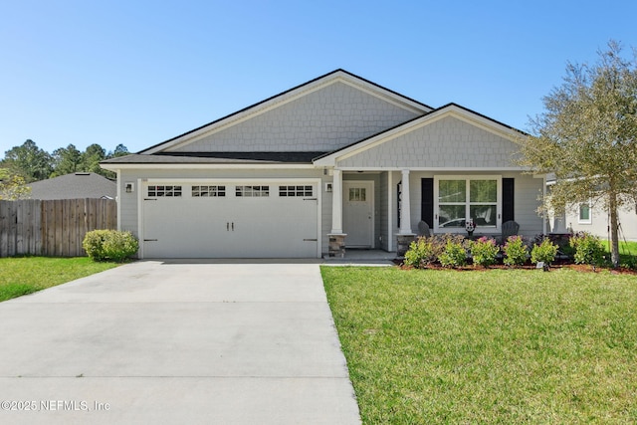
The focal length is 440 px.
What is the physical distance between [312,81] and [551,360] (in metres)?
12.6

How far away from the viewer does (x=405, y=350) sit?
4.68 metres

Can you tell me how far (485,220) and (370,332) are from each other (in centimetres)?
963

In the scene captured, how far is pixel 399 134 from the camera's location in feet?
42.4

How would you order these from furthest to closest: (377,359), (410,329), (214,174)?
(214,174) → (410,329) → (377,359)

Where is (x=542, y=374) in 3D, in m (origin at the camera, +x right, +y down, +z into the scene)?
(2.08, 1.50, 4.05)

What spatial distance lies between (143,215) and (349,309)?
9.09 metres

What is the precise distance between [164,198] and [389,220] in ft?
23.2

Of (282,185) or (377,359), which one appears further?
(282,185)

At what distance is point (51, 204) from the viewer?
13.9 m

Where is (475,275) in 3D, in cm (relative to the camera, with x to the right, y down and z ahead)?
(348, 139, 970)

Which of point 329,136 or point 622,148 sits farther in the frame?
point 329,136

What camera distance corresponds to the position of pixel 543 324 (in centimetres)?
566

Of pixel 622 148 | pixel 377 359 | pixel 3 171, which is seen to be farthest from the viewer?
pixel 3 171

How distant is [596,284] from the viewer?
8398mm

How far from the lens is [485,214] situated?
45.1ft

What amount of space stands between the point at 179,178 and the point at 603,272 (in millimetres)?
11533

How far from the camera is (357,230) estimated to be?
15.5 meters

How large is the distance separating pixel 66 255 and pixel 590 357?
14.3m

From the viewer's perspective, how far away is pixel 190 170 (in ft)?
43.9

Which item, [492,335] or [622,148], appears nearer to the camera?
[492,335]

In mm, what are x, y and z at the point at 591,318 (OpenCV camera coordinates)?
(3684, 1436, 5895)

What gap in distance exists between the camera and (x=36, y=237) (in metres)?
14.0
